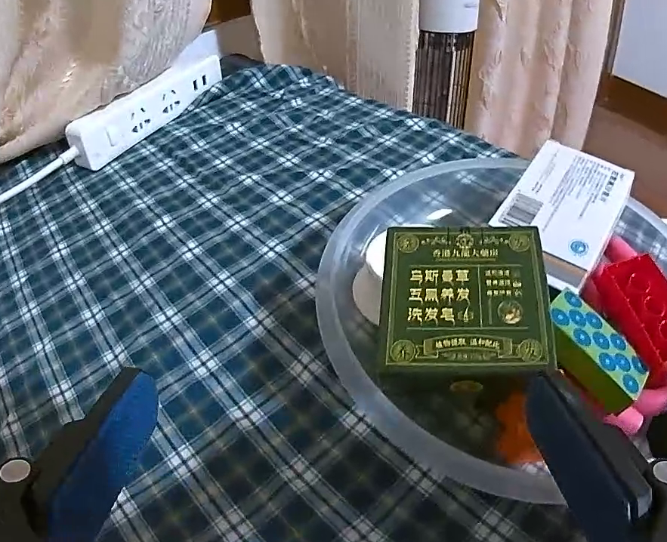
More than 1000mm between the camera and pixel (x=377, y=88)?
Answer: no
More than 700mm between the camera and pixel (x=100, y=201)?
Answer: no
More than 410mm between the camera and pixel (x=290, y=402)?
Answer: no
More than 600mm between the camera and pixel (x=570, y=113)?
Answer: yes
More than 200mm between the camera and pixel (x=171, y=274)?
Answer: yes
More than 720mm between the camera and pixel (x=55, y=222)?
Answer: no
Estimate the distance that separates pixel (x=593, y=303) and pixel (x=100, y=201). (in millimetres)
Answer: 355mm
